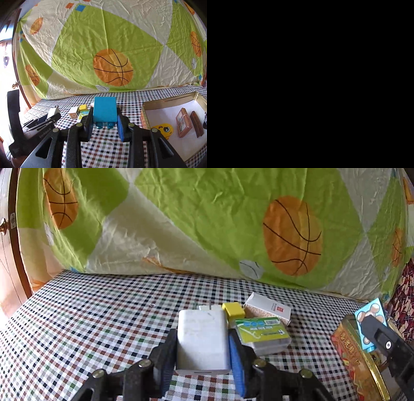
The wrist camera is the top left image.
the blue toy brick @ (105,110) observed depth ... 10.3 cm
the yellow smiley toy @ (164,129) distance from lens ... 12.1 cm
the blue toy brick @ (105,110) physical width ... 3.1 cm
